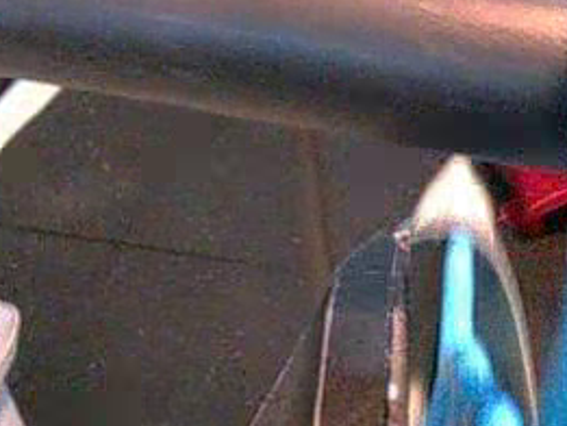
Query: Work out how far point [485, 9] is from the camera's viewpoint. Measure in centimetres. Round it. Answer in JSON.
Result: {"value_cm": 8}
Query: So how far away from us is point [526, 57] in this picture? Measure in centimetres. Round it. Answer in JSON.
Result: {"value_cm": 7}
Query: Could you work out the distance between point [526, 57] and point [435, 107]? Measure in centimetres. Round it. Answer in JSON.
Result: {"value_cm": 1}
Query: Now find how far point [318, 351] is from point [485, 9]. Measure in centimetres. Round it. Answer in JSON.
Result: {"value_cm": 3}
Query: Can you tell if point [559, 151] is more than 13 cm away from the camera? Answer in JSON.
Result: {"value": false}
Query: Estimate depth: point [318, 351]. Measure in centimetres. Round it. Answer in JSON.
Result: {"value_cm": 8}
